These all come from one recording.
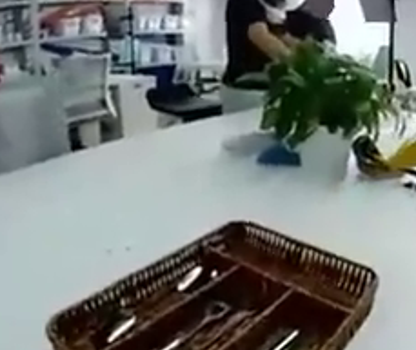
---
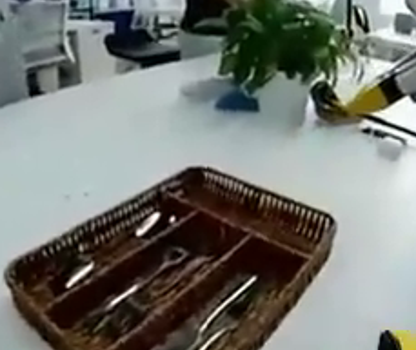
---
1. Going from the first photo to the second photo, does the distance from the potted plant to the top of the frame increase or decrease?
decrease
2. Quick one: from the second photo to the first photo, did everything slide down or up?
down
